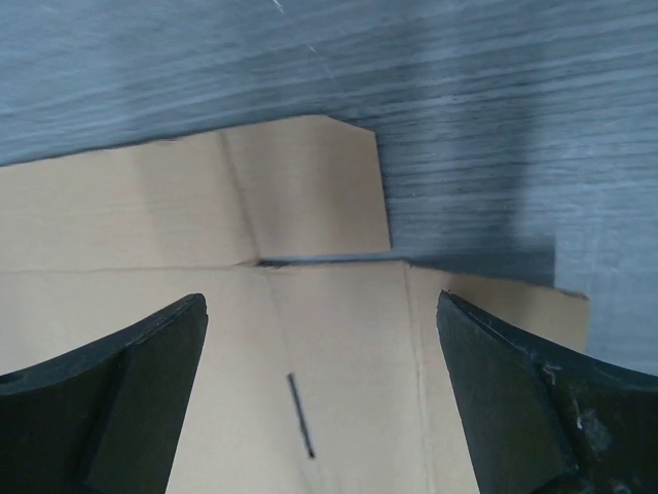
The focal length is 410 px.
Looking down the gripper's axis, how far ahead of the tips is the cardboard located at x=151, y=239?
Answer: 4.6 centimeters forward.
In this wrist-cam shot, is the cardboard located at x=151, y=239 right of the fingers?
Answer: no
